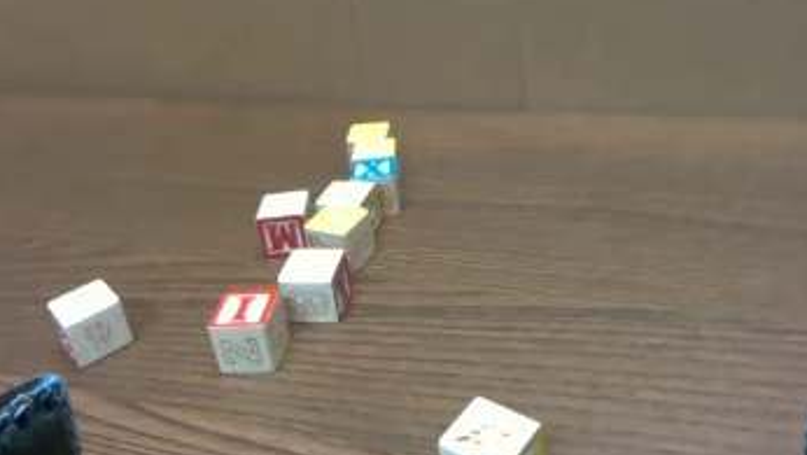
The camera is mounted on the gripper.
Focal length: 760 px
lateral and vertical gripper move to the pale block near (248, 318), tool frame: Left 95 millimeters, then down 165 millimeters
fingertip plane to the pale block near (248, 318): 233 millimeters
